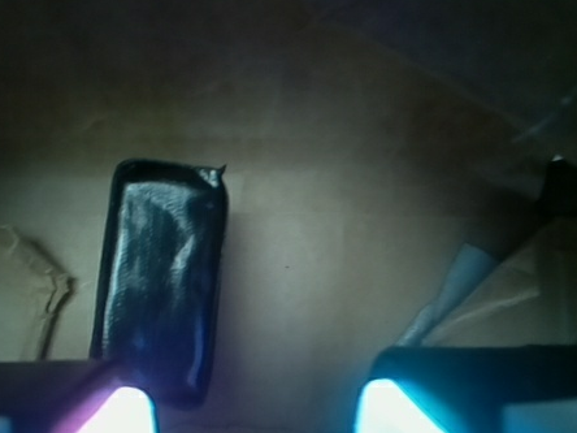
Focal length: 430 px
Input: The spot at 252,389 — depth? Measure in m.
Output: 0.113
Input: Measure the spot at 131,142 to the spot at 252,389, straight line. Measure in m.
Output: 0.074
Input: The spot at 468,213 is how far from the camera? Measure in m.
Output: 0.133
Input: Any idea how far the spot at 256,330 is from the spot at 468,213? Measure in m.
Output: 0.072
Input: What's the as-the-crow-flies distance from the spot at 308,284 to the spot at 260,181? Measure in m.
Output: 0.032
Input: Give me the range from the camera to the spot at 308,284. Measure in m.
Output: 0.121
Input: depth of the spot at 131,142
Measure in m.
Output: 0.112
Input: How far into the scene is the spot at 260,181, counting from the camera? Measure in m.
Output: 0.123
